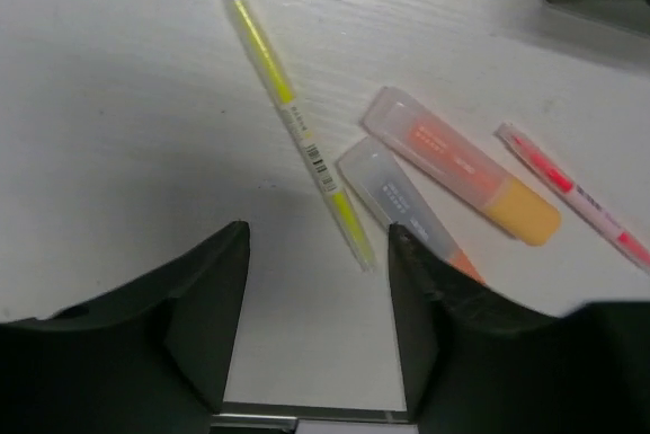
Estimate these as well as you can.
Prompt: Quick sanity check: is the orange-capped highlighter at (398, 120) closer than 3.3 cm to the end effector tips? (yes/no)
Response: no

